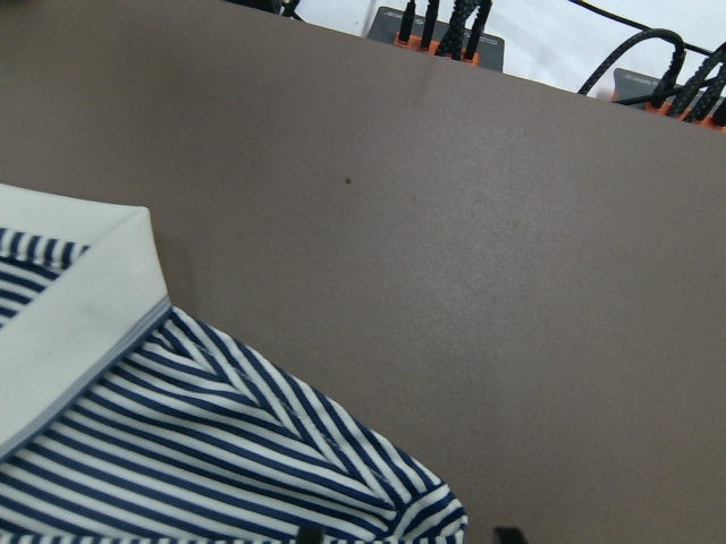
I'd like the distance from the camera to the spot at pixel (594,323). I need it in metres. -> 0.223
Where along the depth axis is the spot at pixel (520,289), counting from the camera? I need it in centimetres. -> 22.5
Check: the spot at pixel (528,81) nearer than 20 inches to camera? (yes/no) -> yes
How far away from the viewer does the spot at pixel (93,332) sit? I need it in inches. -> 7.6
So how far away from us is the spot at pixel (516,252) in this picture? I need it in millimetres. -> 231
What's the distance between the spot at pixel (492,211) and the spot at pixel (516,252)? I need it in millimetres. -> 21
